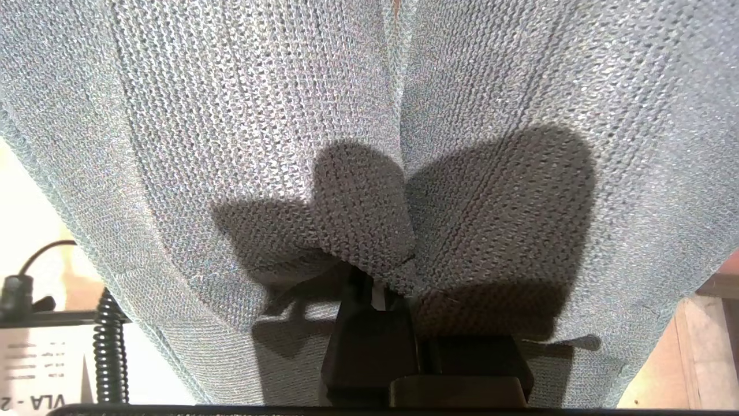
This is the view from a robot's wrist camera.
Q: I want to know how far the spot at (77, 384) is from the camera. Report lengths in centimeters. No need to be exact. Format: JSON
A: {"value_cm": 35}
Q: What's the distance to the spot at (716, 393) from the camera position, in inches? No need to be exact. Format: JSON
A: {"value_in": 22}
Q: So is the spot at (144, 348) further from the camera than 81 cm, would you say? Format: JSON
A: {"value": false}
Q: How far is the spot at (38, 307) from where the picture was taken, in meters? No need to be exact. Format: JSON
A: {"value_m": 0.43}
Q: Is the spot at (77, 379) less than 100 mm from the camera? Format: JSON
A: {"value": false}
